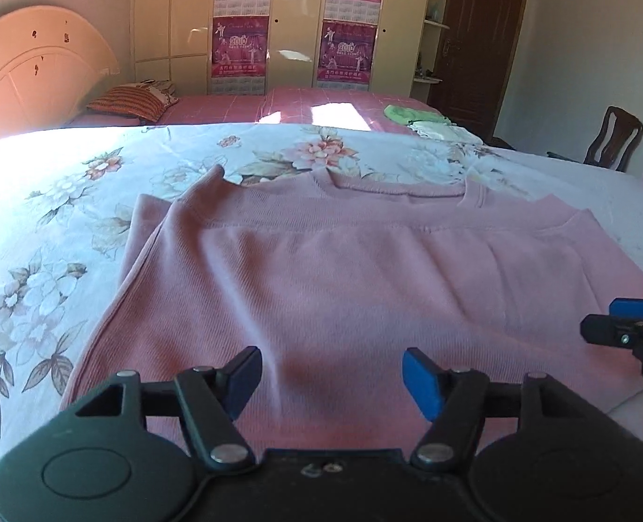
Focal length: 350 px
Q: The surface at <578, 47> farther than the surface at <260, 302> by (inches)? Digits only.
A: 66.7
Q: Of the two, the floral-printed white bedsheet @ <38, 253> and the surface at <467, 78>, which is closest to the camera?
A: floral-printed white bedsheet @ <38, 253>
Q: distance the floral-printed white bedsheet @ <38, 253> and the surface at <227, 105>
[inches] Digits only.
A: 66.3
